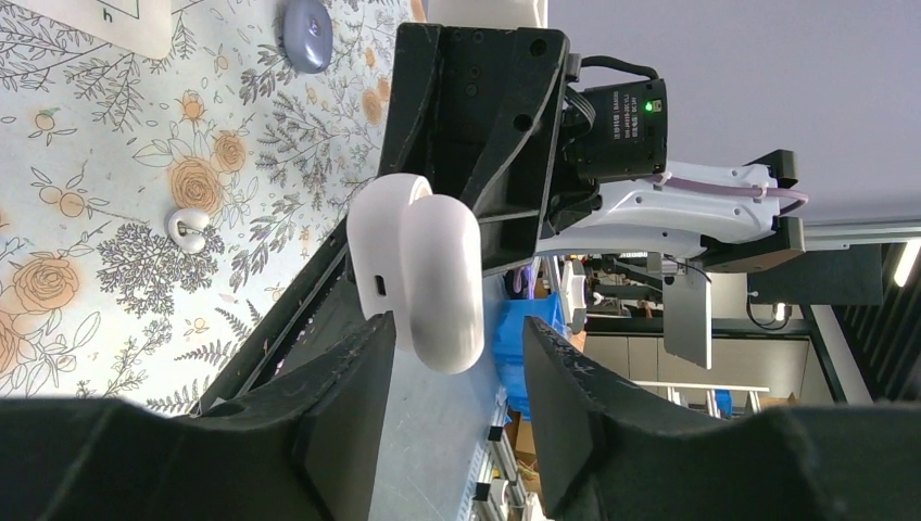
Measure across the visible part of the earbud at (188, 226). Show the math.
Actual size ≈ 2.8 cm
Edges: (188, 208), (188, 252)
Size in the image = 252 - 208 = 44 px
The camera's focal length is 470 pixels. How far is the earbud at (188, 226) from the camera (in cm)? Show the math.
Distance = focal length * actual size / size in the image = 470 * 2.8 / 44 = 29.9 cm
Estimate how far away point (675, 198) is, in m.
0.38
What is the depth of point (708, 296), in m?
1.02
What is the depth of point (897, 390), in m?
3.65
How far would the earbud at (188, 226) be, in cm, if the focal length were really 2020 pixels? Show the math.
Distance = focal length * actual size / size in the image = 2020 * 2.8 / 44 = 128.5 cm
